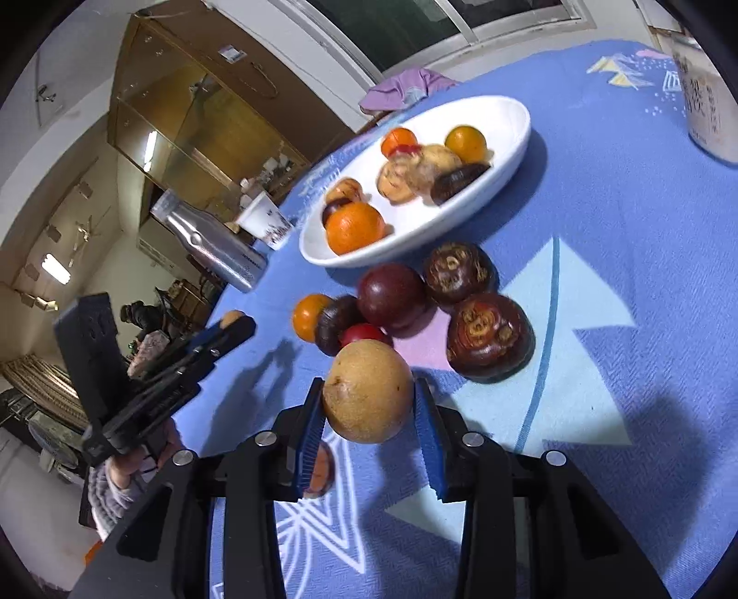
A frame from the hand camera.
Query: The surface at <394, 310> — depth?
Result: ~6.1 inches
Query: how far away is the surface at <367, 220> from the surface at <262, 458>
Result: ~7.0 inches
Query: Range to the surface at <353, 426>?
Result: ~4.1 inches
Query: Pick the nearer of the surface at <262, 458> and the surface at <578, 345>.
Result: the surface at <262, 458>
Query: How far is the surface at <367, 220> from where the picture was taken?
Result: ~8.0 inches
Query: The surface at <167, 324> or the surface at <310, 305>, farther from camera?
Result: the surface at <167, 324>
